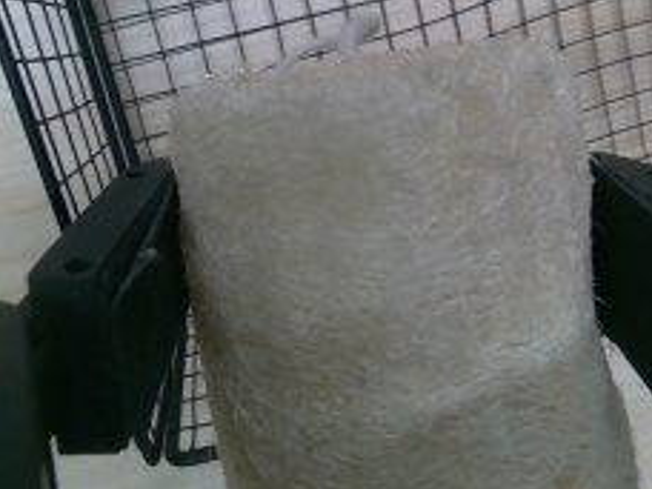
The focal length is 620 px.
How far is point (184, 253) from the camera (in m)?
0.086
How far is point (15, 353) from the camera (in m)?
0.060
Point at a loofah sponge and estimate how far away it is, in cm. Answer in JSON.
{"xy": [384, 175], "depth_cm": 7.4}
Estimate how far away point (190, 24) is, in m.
0.207
